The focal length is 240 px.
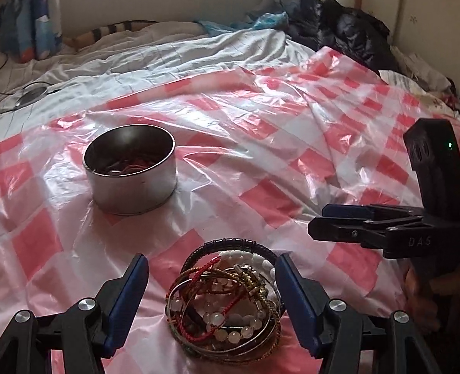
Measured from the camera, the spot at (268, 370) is 12.1 centimetres away.
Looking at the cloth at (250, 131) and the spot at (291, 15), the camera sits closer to the cloth at (250, 131).
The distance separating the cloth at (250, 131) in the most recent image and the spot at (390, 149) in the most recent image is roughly 26.8 centimetres.
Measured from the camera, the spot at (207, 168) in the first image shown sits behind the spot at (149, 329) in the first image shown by 13.8 centimetres.
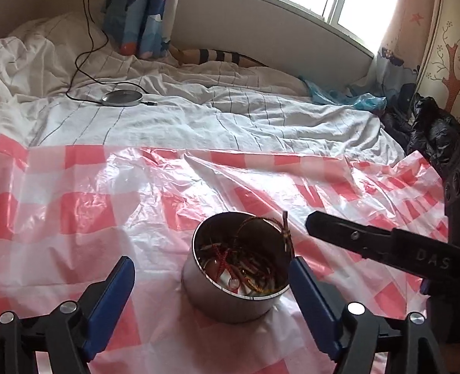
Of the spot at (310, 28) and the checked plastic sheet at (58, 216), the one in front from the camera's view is the checked plastic sheet at (58, 216).
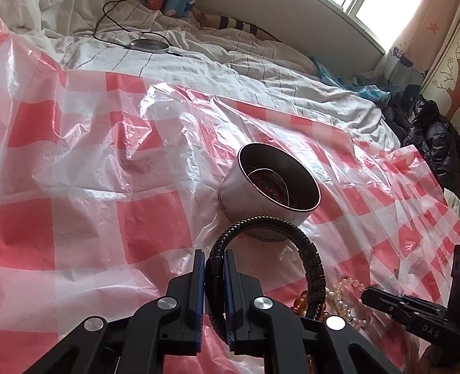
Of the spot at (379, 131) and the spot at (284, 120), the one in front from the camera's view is the spot at (284, 120).
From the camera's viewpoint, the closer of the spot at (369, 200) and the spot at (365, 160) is the spot at (369, 200).
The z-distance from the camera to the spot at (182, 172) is 22.3 centimetres.
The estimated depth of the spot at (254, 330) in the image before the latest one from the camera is 18.4 centimetres.
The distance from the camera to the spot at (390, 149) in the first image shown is 36.5 centimetres.
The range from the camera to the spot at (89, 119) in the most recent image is 20.6 centimetres.
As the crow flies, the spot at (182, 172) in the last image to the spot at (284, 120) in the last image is 28.4 centimetres.
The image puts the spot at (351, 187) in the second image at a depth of 45.4 centimetres.
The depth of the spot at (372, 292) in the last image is 20.5 centimetres.
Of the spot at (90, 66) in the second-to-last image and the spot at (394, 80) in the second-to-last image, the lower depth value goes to the spot at (90, 66) in the second-to-last image.
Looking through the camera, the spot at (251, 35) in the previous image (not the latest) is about 91.9 centimetres away.
